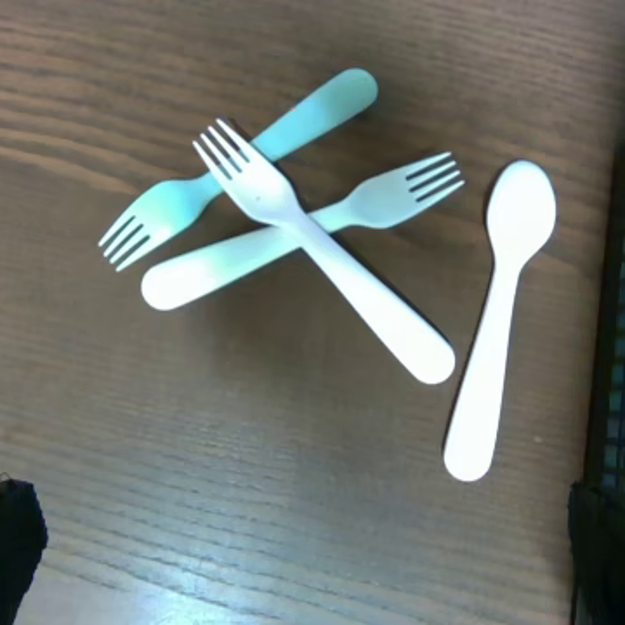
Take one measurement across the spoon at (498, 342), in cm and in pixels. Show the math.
Real size ~ 15.9 cm
Endpoints: (473, 480), (531, 163)
Apparent size = sqrt((531 - 473)**2 + (480 - 163)**2) = 322 px
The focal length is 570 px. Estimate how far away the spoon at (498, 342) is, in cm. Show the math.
Depth = focal length * real size / apparent size = 570 * 15.9 / 322 = 28.1 cm
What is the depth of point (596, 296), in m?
0.278
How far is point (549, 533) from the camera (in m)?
0.259
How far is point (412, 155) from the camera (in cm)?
28.5
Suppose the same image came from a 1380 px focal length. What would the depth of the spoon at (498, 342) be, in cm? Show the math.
Depth = focal length * real size / apparent size = 1380 * 15.9 / 322 = 68.1 cm
